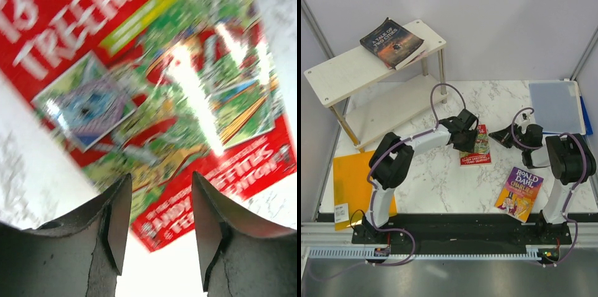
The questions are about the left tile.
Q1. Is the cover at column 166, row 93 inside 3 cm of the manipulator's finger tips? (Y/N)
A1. N

